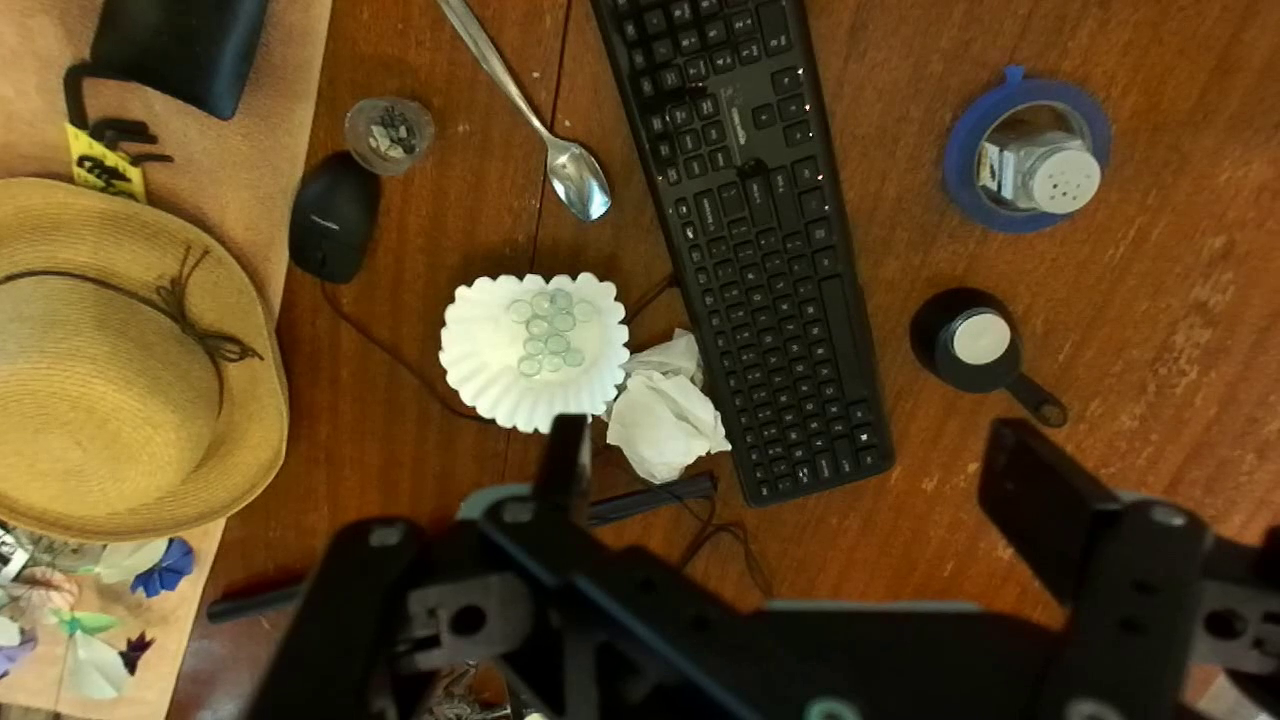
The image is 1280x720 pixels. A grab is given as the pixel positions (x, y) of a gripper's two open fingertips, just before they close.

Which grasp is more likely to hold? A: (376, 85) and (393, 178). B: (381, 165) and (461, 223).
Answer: A

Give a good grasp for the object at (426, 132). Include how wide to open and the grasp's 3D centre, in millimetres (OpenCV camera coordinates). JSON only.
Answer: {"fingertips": [[352, 101], [438, 159]], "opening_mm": 72, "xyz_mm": [-185, -172, 544]}

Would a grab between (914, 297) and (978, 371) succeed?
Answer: No

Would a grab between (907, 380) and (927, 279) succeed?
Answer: No

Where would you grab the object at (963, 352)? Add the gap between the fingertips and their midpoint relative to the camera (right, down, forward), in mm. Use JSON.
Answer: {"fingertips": [[918, 374], [1015, 305]], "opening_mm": 90, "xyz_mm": [259, -18, 592]}

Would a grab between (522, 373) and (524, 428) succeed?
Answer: Yes

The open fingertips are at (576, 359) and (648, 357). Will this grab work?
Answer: Yes

